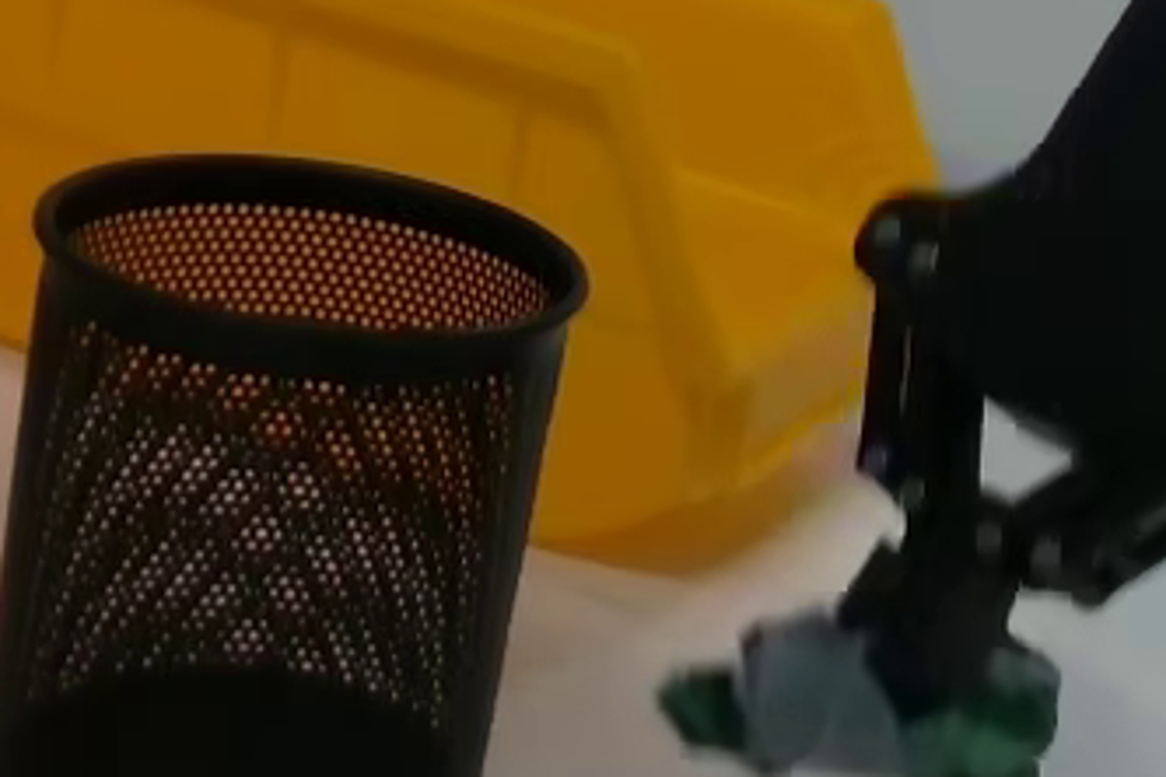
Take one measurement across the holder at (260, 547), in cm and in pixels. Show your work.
Actual size ~ 7.6 cm
Edge pixels: (4, 541), (512, 596)
Size in the image = sqrt((512 - 4)**2 + (596 - 541)**2) = 511 px
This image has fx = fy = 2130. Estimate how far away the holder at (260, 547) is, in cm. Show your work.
Distance = focal length * actual size / size in the image = 2130 * 7.6 / 511 = 31.7 cm
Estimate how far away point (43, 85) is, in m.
0.50
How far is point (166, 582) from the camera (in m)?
0.31
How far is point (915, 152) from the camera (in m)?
0.56
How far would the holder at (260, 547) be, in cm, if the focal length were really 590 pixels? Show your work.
Distance = focal length * actual size / size in the image = 590 * 7.6 / 511 = 8.8 cm
